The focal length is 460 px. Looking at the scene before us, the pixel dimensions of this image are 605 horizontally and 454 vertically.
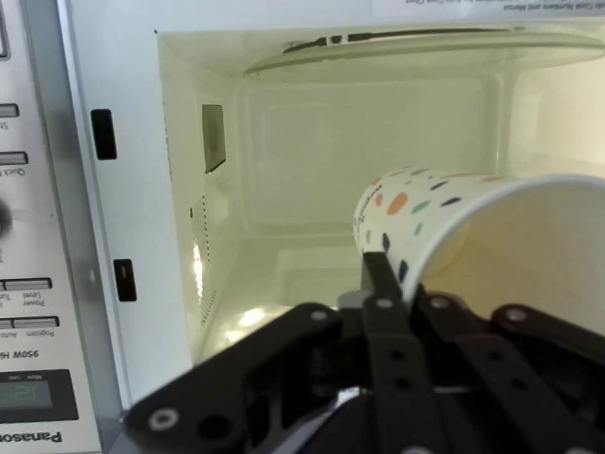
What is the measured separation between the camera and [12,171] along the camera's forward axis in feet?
0.72

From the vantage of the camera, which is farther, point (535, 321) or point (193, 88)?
point (193, 88)

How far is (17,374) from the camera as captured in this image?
0.821ft

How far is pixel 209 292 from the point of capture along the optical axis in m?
0.36

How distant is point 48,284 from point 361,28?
0.21 m

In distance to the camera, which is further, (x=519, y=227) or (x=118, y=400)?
(x=118, y=400)

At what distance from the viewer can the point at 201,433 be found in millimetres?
86

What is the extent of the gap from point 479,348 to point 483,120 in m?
0.51

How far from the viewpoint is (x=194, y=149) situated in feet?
1.05

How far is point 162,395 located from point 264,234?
48.5 cm

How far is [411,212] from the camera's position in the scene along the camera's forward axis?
164 mm

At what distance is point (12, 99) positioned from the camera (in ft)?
0.69

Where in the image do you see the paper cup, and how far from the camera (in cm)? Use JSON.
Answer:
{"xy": [426, 208], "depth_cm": 15.7}

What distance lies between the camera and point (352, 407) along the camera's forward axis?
3.57 inches

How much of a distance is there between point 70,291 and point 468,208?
200 millimetres

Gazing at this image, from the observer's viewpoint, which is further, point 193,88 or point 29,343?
point 193,88

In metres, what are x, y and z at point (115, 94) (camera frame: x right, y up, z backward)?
(-0.099, 0.070, -0.243)

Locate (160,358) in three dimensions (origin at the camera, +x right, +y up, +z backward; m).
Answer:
(-0.089, -0.082, -0.289)
